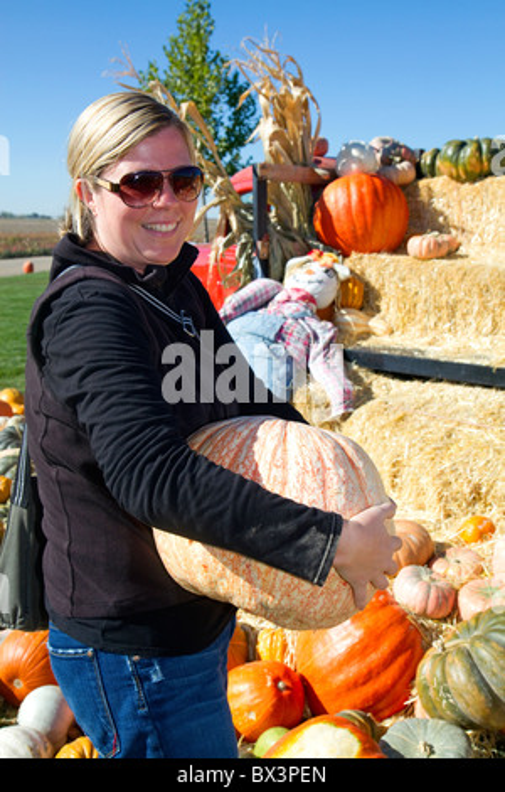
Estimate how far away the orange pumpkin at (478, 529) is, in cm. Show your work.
Edges: (458, 530), (495, 530)
True size ≈ 22.4 cm
Size in the image = 495 - 458 = 37 px
Focal length ≈ 650 px
Depth = focal length * true size / size in the image = 650 * 22.4 / 37 = 393.5 cm
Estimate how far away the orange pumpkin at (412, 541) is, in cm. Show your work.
Edges: (399, 519), (399, 570)
True size ≈ 28.4 cm
Size in the image = 570 - 519 = 51 px
Depth = focal length * true size / size in the image = 650 * 28.4 / 51 = 362.0 cm
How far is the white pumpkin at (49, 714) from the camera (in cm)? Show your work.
Edges: (26, 697), (72, 730)
True size ≈ 23.2 cm
Size in the image = sqrt((72 - 26)^2 + (730 - 697)^2) = 57 px
Depth = focal length * true size / size in the image = 650 * 23.2 / 57 = 264.6 cm
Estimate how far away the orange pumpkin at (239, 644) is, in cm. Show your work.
Edges: (238, 623), (236, 667)
True size ≈ 20.8 cm
Size in the image = sqrt((238 - 236)^2 + (667 - 623)^2) = 44 px
Depth = focal length * true size / size in the image = 650 * 20.8 / 44 = 307.3 cm
